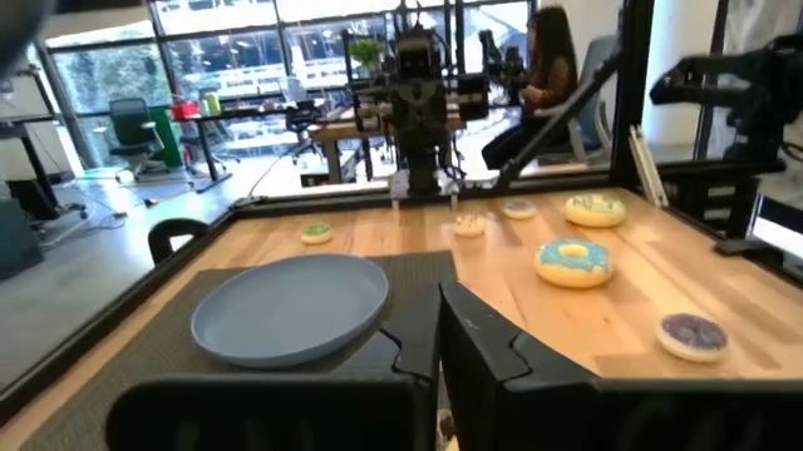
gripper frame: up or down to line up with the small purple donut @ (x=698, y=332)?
down
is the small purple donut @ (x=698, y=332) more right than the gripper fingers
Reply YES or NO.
YES
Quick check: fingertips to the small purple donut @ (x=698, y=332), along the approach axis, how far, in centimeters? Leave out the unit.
18.8
